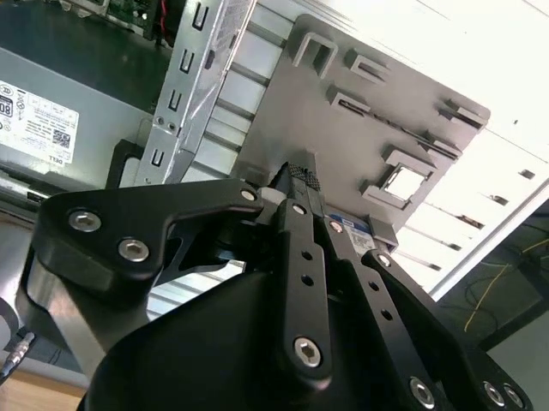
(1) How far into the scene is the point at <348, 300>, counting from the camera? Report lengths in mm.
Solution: 98
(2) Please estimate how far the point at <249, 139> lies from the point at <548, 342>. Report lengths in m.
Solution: 1.923
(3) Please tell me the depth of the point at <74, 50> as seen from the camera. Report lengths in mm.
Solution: 222
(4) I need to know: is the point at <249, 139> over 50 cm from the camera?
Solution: no
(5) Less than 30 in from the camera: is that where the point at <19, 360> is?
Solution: yes
